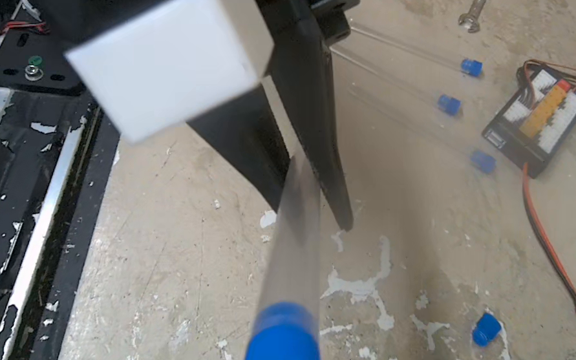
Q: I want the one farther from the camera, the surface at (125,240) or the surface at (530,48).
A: The surface at (530,48).
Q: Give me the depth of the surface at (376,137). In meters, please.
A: 0.413m.
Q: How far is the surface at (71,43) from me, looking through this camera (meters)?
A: 0.081m.
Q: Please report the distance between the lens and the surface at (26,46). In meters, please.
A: 0.395m.
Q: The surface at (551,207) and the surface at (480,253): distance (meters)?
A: 0.100m.
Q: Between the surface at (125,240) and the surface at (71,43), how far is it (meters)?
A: 0.279m.
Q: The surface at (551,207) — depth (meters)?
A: 0.399m.
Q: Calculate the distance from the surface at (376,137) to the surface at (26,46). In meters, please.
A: 0.317m.
